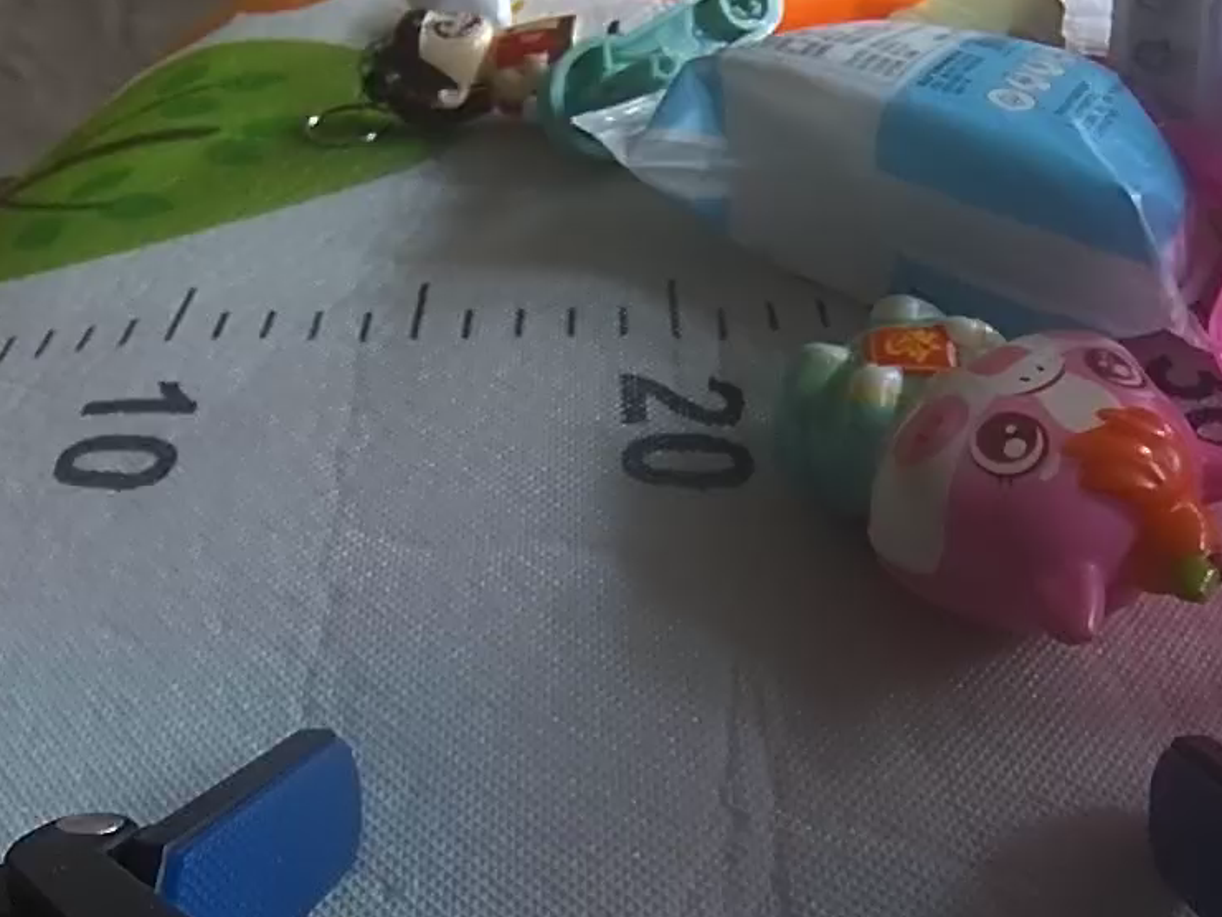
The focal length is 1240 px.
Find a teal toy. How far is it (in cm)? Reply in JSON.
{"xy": [844, 402], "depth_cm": 18.1}
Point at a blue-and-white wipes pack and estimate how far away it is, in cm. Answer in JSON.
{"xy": [991, 179], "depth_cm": 20.6}
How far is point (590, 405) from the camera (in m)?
0.216
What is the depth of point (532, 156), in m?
0.291
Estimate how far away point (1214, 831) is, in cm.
12.2
